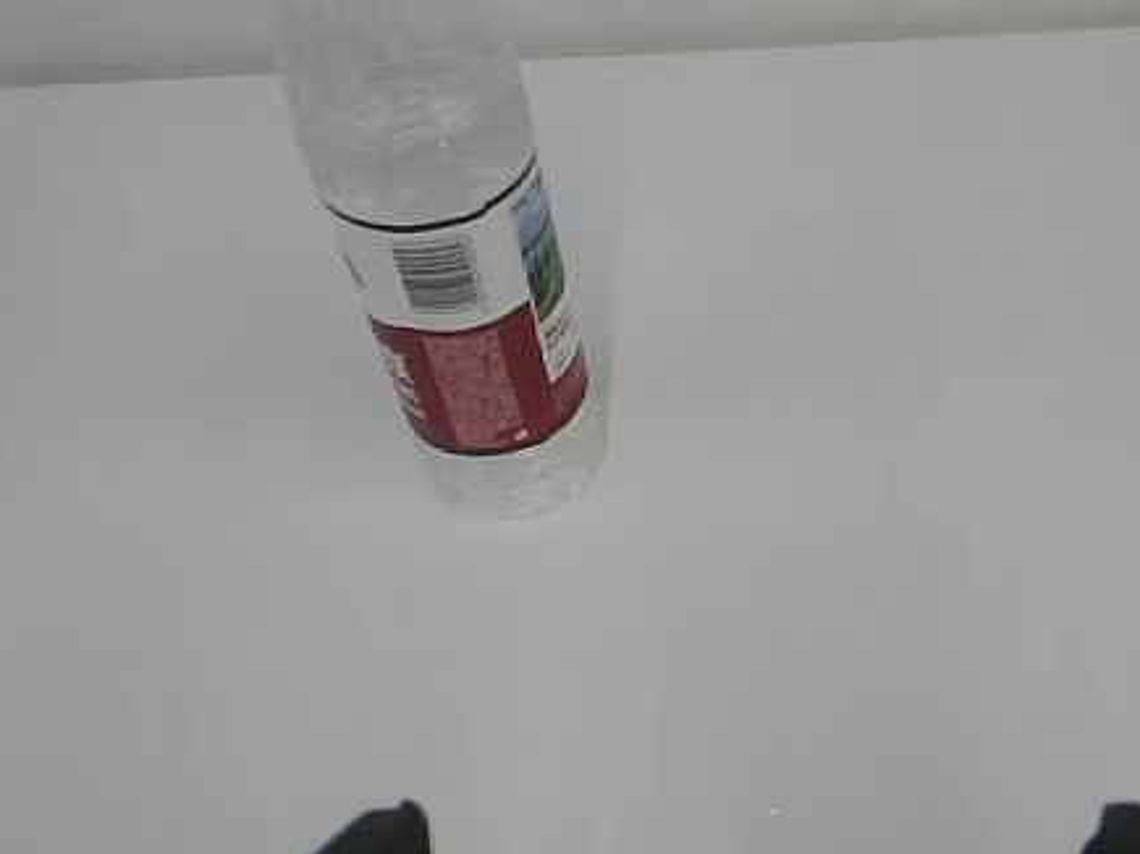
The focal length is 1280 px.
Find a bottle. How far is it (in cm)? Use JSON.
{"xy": [402, 90], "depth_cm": 32.9}
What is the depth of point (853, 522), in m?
0.431
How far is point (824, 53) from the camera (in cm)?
61.1
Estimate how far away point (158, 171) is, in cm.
57.8
